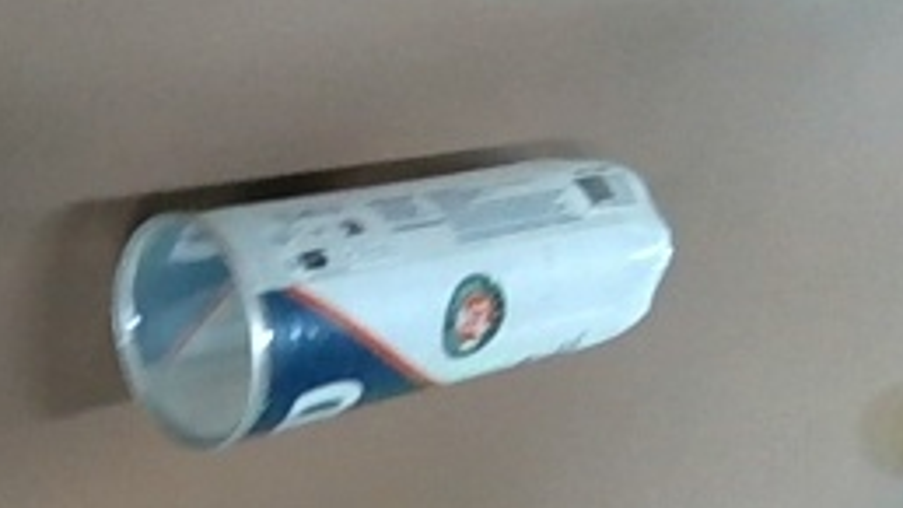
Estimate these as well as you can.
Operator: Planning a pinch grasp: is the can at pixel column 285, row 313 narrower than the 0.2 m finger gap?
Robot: Yep.
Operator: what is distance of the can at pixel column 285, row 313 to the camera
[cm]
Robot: 41.2 cm.
